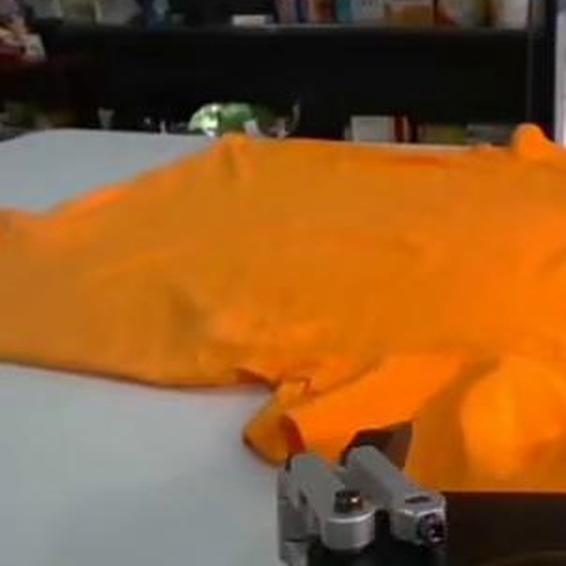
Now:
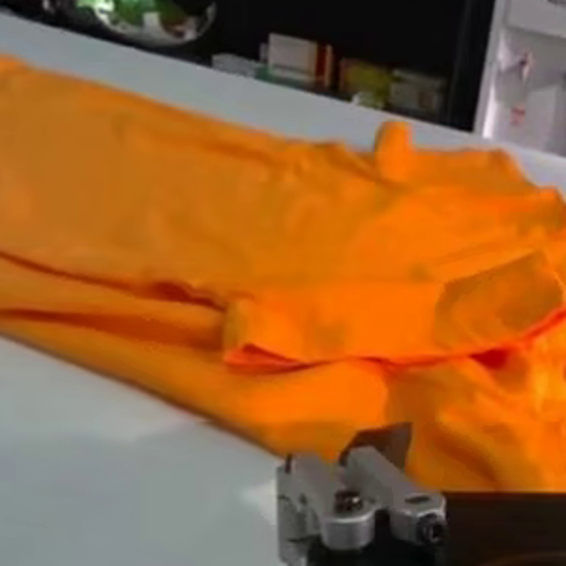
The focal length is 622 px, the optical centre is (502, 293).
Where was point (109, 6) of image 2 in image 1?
[214, 123]
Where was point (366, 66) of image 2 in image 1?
[441, 127]
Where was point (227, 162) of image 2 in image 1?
[393, 206]
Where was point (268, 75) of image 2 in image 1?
hidden
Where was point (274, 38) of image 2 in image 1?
[355, 120]
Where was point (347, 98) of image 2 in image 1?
hidden
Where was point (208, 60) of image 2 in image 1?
hidden
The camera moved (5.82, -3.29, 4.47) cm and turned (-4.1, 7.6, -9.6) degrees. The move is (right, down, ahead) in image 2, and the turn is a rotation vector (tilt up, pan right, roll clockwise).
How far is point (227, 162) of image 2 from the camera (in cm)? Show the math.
In image 1: (393, 206)
Lens distortion: small
Without the rotation = (393, 206) rotated by (4.1, -7.6, 9.6) degrees = (324, 132)
Shift in x = 324 - 227 = 97 px
Pixels from centre = 324 - 502 = -178 px
Depth = (focal length × move right - pixels from centre × move ahead) / shift = (622 × 5.82 - (-178) × 4.47) / 97 = (3620.04 - (-795.66)) / 97 = 4415.7 / 97 = 45.5 cm
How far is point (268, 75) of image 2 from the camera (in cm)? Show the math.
In image 1: hidden, so can't triangulate
Estimated depth ≈ 175.2 cm
